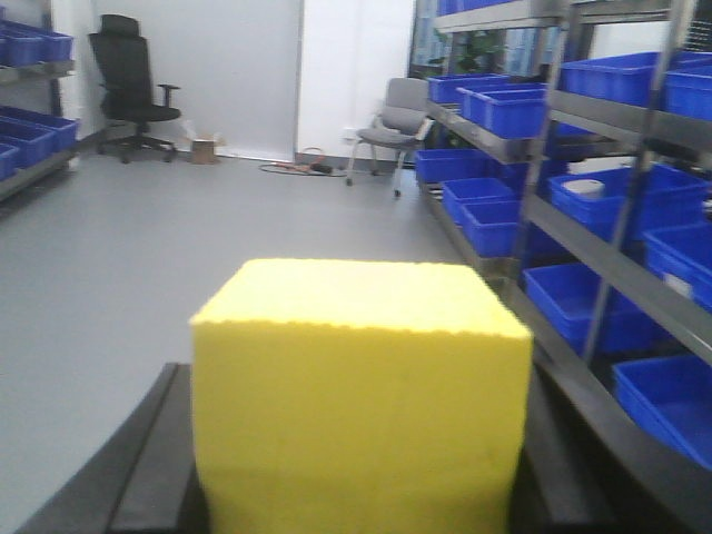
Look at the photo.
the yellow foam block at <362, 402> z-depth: 0.076 m.
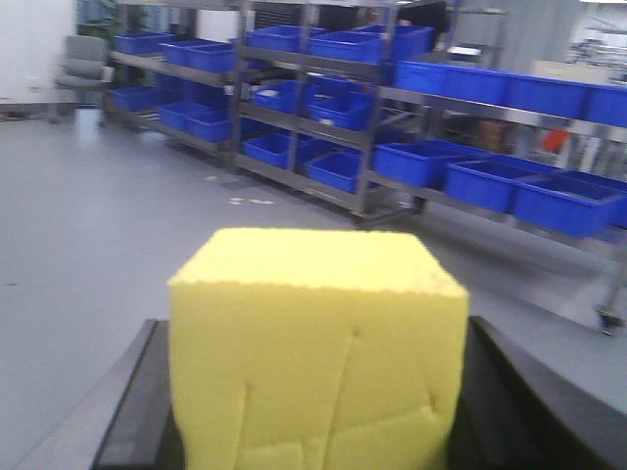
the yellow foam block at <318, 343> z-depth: 0.082 m.
